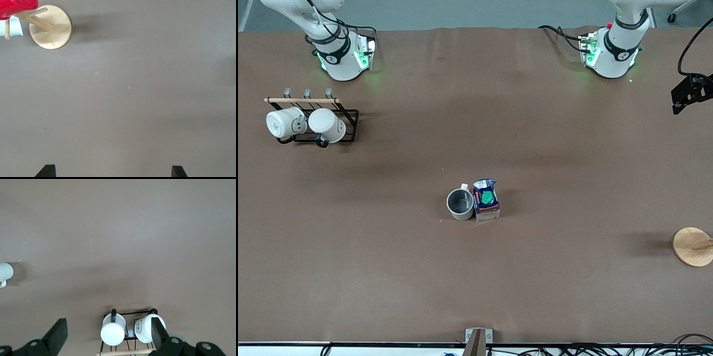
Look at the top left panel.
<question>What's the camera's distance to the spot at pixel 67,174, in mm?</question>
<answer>655 mm.</answer>
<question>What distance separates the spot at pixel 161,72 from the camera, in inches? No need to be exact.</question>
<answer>23 in.</answer>
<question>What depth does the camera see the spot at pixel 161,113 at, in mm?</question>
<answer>603 mm.</answer>
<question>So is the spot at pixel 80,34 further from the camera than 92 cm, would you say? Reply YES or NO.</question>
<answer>NO.</answer>
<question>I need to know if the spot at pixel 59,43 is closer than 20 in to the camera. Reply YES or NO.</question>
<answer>NO.</answer>
